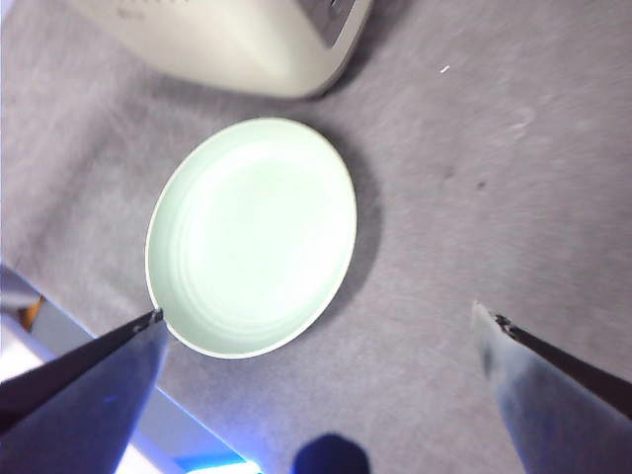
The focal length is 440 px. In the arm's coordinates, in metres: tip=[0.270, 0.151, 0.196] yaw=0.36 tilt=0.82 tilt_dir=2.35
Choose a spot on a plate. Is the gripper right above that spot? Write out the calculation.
Plate: at (252, 238)
Spot straight below the gripper: (431, 366)
Gap right in the image ≈ -0.142 m
Gap up in the image ≈ 0.107 m
Image right, in the arm's axes = (cos(yaw), sin(yaw)) = (cos(0.36), sin(0.36)) = (0.936, 0.352)
Image up, in the arm's axes = (-sin(yaw), cos(yaw)) = (-0.352, 0.936)
Move = gap right × image right + gap up × image up = -0.142 × (0.936, 0.352) + 0.107 × (-0.352, 0.936) = (-0.171, 0.050) m
Target = tip + move = (0.270, 0.151) + (-0.171, 0.050) = (0.099, 0.201) m
Length of the move = √((-0.171)² + 0.050²) = 0.178 m
Lined up (within 0.02 m)? 0.178 ≥ 0.02, so no
